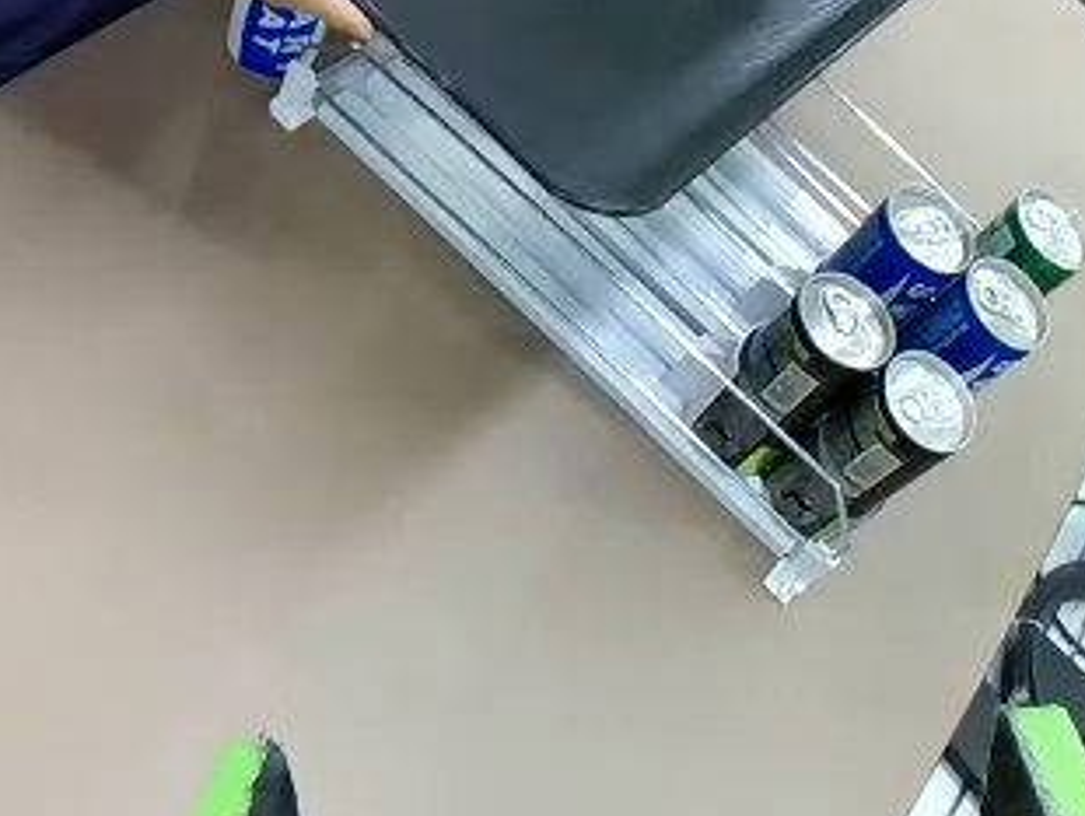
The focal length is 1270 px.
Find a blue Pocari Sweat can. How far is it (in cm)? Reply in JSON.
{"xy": [904, 253], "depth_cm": 59.1}
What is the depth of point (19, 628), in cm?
49.6
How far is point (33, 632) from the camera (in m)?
0.498
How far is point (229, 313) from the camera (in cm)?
59.9
